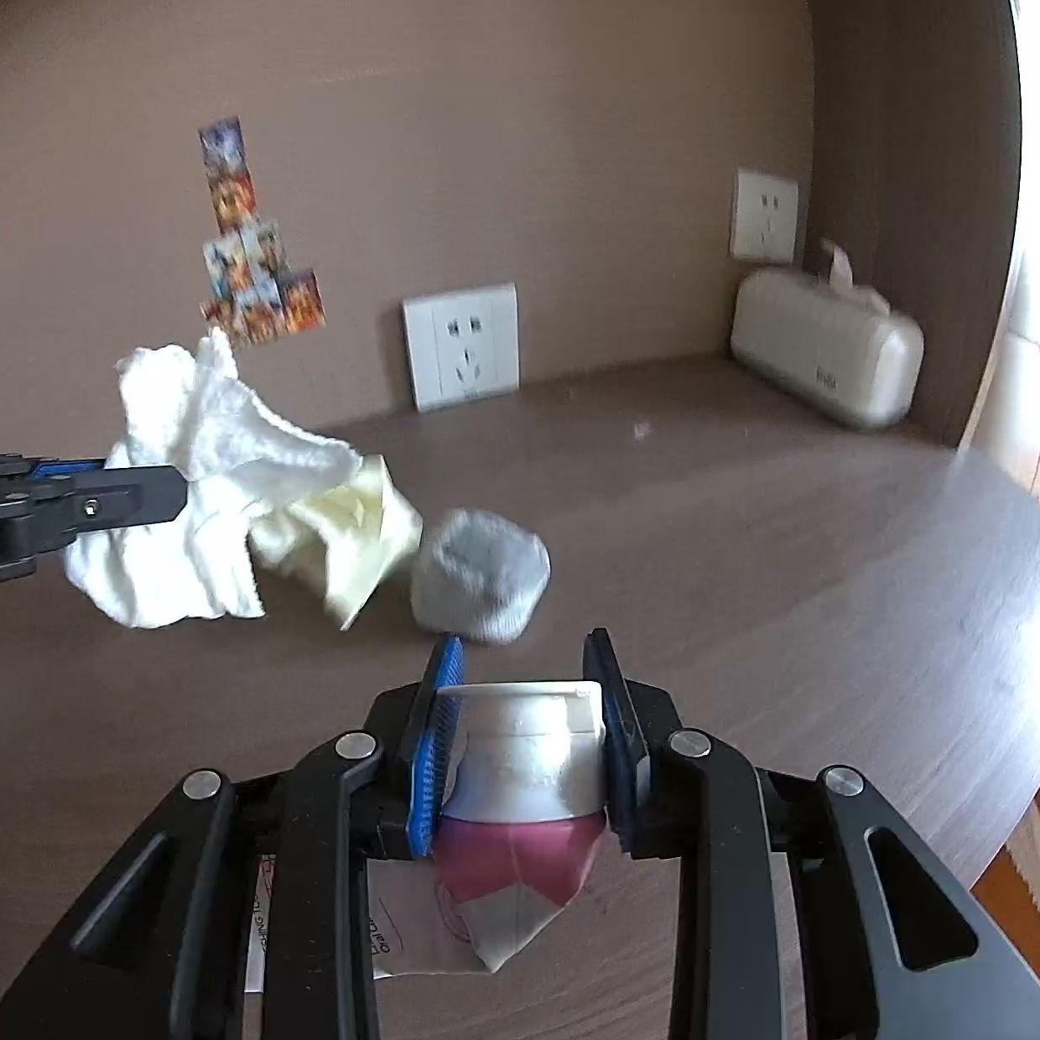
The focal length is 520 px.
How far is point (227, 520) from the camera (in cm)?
14.9
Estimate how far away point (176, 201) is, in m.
0.224
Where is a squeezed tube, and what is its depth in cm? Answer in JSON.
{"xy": [525, 779], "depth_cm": 7.8}
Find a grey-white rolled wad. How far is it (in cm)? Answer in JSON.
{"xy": [483, 578], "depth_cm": 19.1}
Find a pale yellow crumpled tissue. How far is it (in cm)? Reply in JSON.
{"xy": [349, 536], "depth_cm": 19.1}
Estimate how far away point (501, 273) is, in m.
0.347
